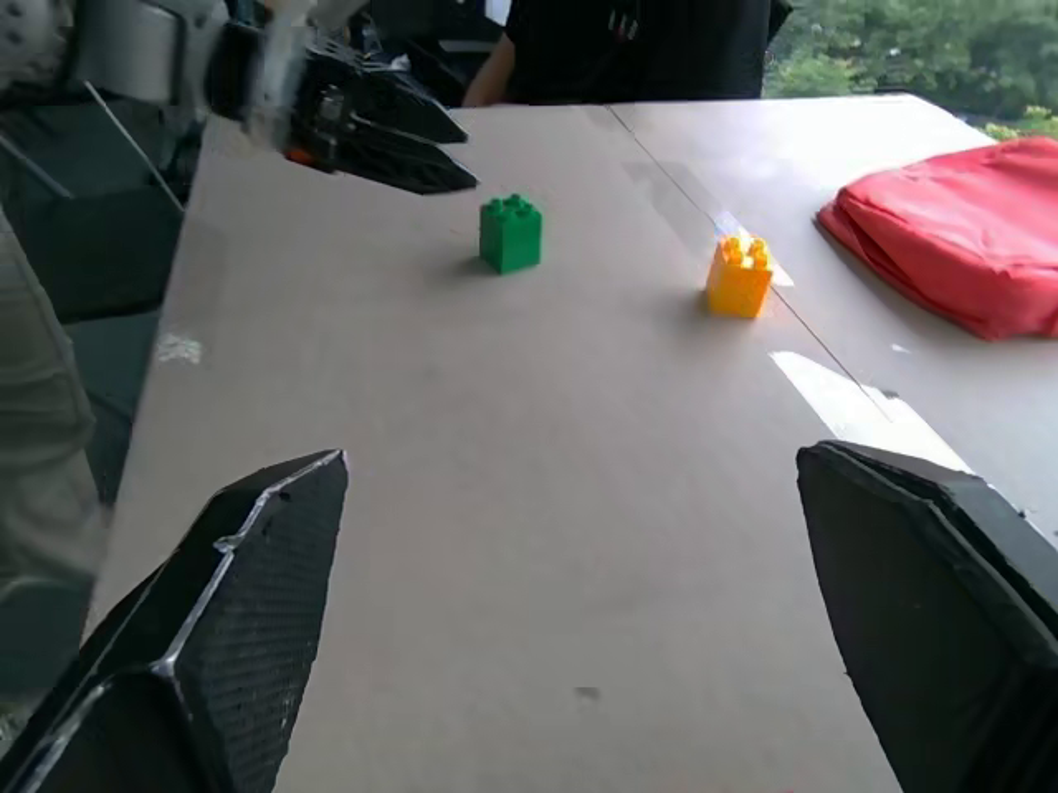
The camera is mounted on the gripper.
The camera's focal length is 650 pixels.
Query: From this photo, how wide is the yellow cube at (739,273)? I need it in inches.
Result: 1.4
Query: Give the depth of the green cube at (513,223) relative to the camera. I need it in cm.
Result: 41.7
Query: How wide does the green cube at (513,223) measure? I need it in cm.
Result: 4.1
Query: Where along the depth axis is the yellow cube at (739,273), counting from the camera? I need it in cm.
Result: 39.1
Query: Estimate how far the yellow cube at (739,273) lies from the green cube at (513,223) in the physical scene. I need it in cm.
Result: 14.4
